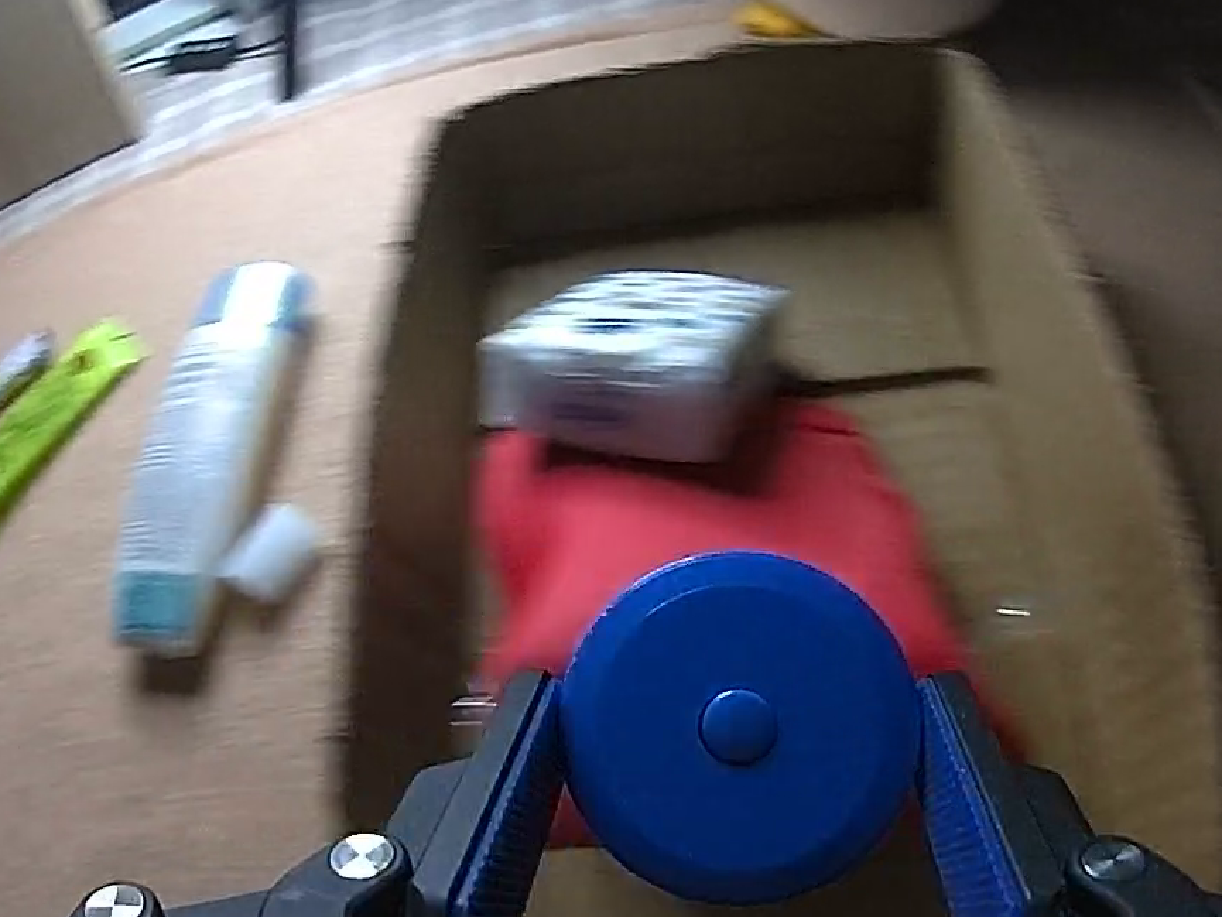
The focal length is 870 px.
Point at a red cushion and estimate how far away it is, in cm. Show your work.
Location: (570, 529)
Opposite edges: (484, 550), (922, 534)
Apparent size = sqrt((922 - 484)**2 + (550 - 534)**2) = 438 px
Physical size ~ 10.3 cm
Depth = focal length * physical size / apparent size = 870 * 10.3 / 438 = 20.5 cm
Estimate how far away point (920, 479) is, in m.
0.243
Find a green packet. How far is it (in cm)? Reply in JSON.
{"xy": [4, 471], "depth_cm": 27.3}
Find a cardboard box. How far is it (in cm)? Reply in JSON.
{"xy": [859, 177], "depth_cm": 29.2}
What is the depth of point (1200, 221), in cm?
28.9
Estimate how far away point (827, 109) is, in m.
0.270
